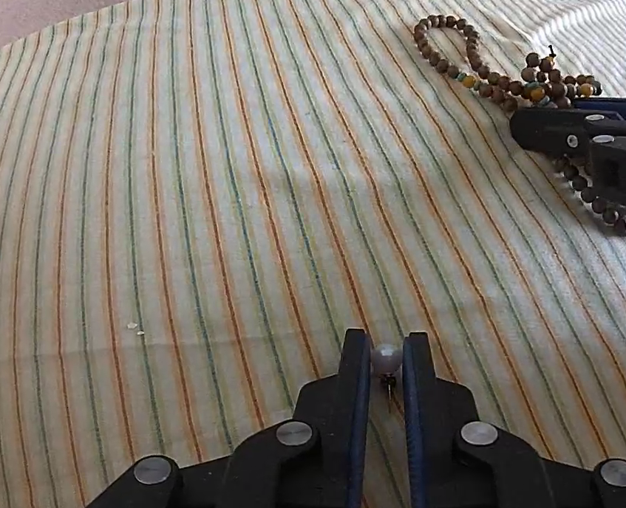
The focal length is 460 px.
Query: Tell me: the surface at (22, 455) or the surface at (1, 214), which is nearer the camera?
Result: The surface at (22, 455) is closer.
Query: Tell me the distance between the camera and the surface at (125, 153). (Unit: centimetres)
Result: Depth: 16.4 centimetres.
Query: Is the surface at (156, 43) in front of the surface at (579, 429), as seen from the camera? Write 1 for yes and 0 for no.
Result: 0
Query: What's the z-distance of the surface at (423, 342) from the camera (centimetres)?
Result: Estimated at 11.1 centimetres.
